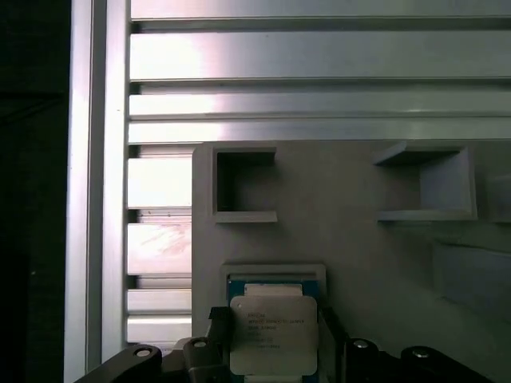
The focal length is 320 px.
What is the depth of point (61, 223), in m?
1.028
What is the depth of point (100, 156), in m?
0.196
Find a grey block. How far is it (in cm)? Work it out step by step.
Location: (445, 167)
Edges: (425, 145), (425, 220)
Size in pixels = 220 - 145 = 75 px
Actual size ≈ 3.6 cm
Depth = focal length × actual size / size in pixels = 320 × 3.6 / 75 = 15.4 cm
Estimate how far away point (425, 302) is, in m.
0.183
